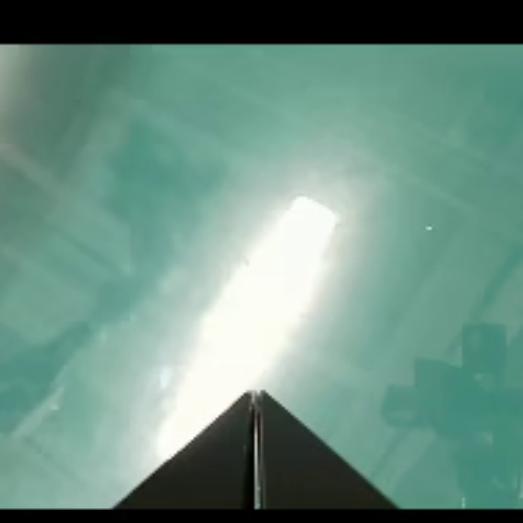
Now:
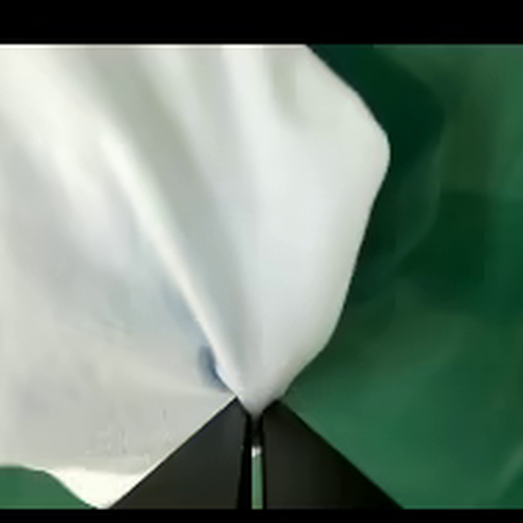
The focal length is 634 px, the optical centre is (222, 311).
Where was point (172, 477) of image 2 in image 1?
on the gripper
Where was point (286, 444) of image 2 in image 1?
on the gripper
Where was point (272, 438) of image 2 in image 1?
on the gripper
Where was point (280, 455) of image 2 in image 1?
on the gripper
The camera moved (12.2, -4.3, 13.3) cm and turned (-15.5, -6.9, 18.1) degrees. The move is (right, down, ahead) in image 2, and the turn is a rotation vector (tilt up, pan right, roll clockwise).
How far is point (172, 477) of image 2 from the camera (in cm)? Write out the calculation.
In image 1: it moves with the camera, so can't triangulate
Depth ~ 11.4 cm
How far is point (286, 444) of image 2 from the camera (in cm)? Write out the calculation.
In image 1: it moves with the camera, so can't triangulate
Depth ~ 13.2 cm
